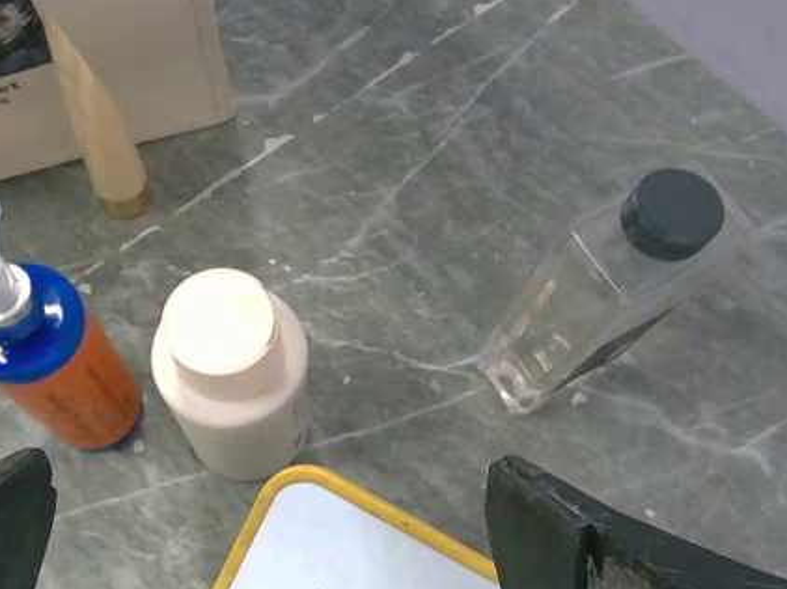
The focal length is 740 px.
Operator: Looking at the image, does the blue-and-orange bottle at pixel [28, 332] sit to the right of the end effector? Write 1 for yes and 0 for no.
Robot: 0
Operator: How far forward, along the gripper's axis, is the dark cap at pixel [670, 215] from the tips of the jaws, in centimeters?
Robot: 14.7cm more.
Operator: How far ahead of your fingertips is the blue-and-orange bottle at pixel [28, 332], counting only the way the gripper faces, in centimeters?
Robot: Something like 12.6cm.
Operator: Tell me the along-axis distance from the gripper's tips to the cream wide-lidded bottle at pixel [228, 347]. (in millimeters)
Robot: 112mm.
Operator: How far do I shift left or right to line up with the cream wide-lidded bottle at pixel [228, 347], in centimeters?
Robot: About 2.5cm to the left, I think.
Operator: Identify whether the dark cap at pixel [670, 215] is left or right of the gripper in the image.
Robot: Right, I think.
